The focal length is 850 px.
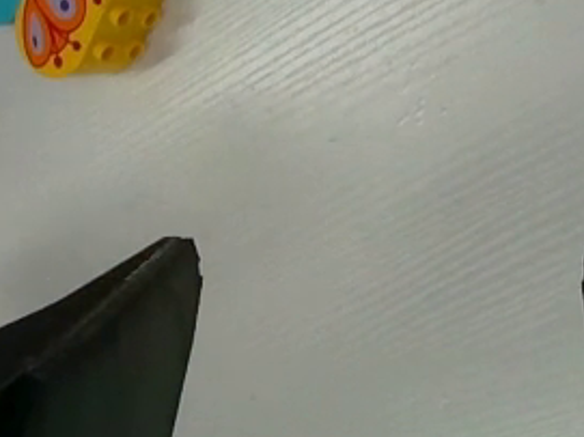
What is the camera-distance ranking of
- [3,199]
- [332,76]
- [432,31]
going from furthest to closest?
[3,199] > [332,76] > [432,31]

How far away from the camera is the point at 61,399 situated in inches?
3.83

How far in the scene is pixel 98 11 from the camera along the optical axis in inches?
12.70

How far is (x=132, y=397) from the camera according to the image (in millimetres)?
121

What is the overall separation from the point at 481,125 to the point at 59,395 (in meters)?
0.218

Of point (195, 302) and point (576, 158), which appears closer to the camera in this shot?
point (195, 302)

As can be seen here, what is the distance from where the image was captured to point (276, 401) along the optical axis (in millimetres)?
358

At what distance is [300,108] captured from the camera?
0.324m

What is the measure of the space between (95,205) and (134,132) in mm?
41

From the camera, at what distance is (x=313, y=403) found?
13.75 inches

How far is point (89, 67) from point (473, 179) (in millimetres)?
155

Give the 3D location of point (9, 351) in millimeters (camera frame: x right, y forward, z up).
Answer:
(-31, 100, -15)

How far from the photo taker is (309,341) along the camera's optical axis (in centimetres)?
34.4

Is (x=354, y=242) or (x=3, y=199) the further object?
(x=3, y=199)

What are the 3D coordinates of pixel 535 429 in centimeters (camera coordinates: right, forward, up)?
(8.7, 30.3, -7.5)

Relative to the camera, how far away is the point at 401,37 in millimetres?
297

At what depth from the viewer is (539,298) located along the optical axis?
0.292 meters

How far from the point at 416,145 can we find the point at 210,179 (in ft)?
0.304

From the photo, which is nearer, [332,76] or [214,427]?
[332,76]

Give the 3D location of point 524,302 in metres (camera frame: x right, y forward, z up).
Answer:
(0.082, 0.295, -0.029)

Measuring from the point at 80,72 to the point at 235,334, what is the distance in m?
0.123

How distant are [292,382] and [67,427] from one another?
0.843 ft

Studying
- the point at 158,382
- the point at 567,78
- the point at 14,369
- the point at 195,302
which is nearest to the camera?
the point at 14,369
